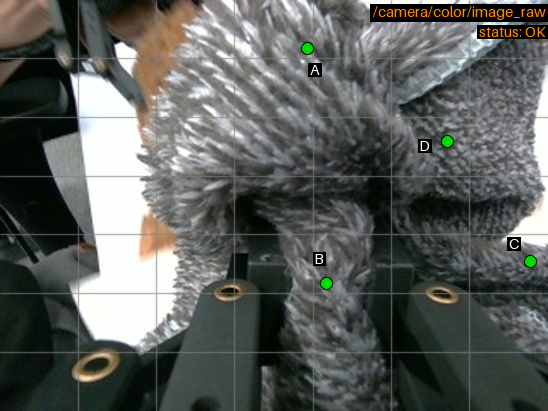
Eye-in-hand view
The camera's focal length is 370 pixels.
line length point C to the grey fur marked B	2.3 in.
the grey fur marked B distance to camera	2.9 in.
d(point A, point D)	1.7 in.
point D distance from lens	3.6 in.
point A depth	2.9 in.
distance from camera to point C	3.7 in.
